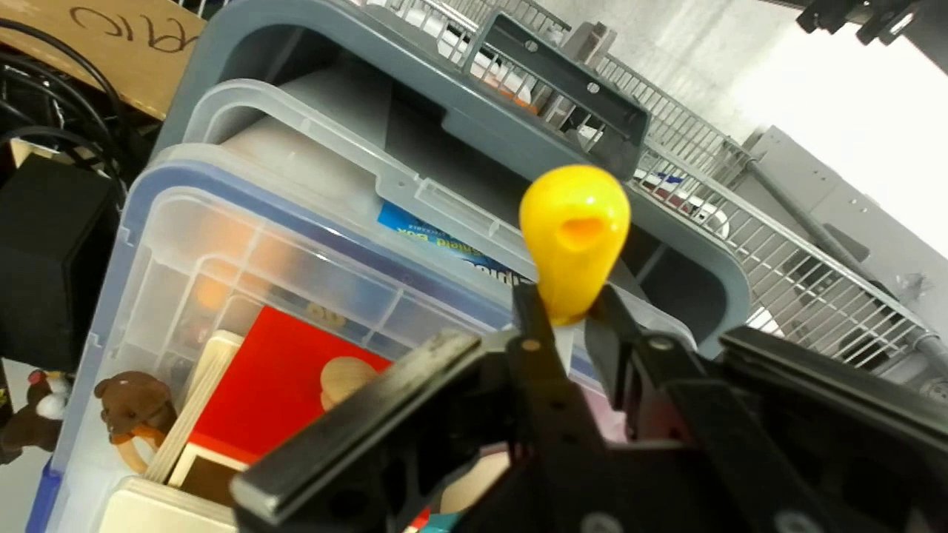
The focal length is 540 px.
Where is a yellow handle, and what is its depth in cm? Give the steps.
Pixel: (574, 206)
Opposite edges: (531, 255), (628, 228)
Span in the image = √((628 − 531)² + (255 − 228)²) = 101 px
Real span ≈ 2.7 cm
Depth = focal length × real span / span in the image = 540 × 2.7 / 101 = 14.4 cm
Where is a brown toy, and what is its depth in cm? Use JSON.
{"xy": [139, 415], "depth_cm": 32.9}
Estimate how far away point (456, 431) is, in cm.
12.3
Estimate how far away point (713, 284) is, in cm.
39.9
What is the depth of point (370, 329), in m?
0.32
